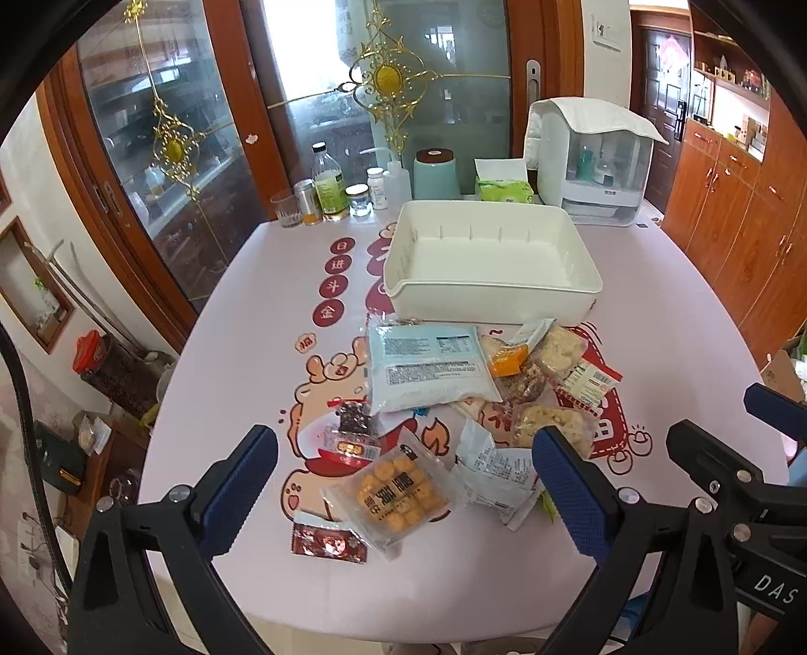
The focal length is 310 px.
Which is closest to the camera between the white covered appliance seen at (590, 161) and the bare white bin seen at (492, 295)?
bare white bin
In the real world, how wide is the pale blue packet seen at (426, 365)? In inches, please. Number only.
5
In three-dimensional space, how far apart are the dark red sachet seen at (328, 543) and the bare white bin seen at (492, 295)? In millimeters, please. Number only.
361
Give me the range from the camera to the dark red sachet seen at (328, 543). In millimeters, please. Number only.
271
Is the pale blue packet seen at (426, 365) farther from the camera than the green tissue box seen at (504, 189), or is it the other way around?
green tissue box
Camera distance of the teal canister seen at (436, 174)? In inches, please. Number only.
24
